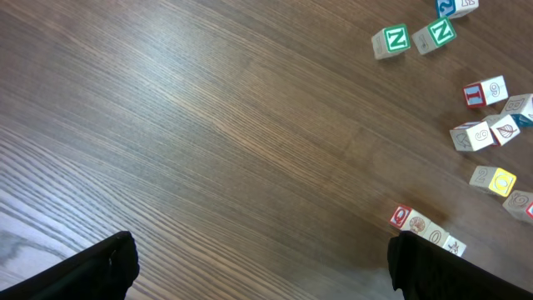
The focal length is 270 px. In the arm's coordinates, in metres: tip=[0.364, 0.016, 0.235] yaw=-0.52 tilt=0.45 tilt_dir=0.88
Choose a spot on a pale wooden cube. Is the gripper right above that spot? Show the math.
Pale wooden cube: at (472, 138)
Where the gripper would land: (249, 174)
Offset right in the image ≈ 0.276 m
Offset up in the image ≈ 0.047 m
Image right, in the arm's axes = (cos(yaw), sin(yaw)) = (cos(-0.52), sin(-0.52)) = (0.868, -0.497)
Image up, in the arm's axes = (-sin(yaw), cos(yaw)) = (0.497, 0.868)
Move = offset right × image right + offset up × image up = 0.276 × (0.868, -0.497) + 0.047 × (0.497, 0.868) = (0.263, -0.096) m
New position = tip + move = (0.364, 0.016) + (0.263, -0.096) = (0.627, -0.080) m
Distance to move = √(0.263² + (-0.096)²) = 0.280 m
Lined up (within 0.02 m)? 0.280 ≥ 0.02, so no
